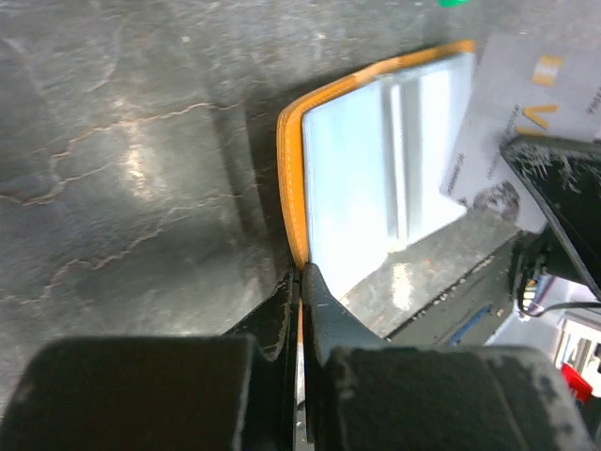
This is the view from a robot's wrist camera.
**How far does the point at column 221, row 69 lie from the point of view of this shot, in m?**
The camera is 0.122m from the point at column 221, row 69.

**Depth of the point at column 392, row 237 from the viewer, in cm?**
I'd say 20.5cm.

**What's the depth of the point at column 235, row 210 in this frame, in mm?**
It's about 140mm away.

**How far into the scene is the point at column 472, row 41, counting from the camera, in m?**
0.226m or so.

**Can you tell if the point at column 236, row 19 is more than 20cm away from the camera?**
No

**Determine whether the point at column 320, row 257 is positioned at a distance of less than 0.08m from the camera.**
No

